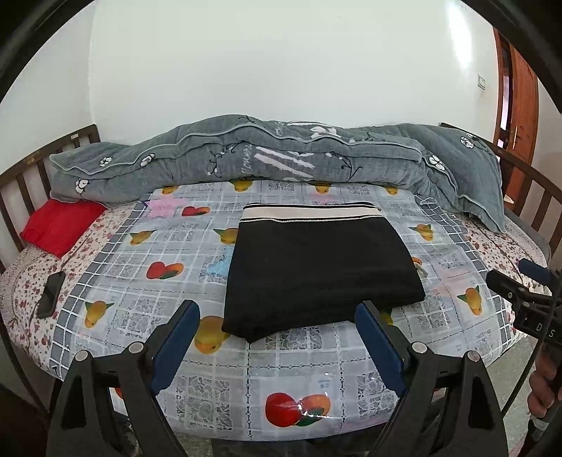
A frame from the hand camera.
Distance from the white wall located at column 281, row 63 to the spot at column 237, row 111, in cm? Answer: 28.2
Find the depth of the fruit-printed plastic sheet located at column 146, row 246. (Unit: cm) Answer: 43.8
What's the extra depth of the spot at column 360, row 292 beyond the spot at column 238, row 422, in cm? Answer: 9.7
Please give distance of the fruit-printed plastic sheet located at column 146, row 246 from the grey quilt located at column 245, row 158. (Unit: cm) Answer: 36.8
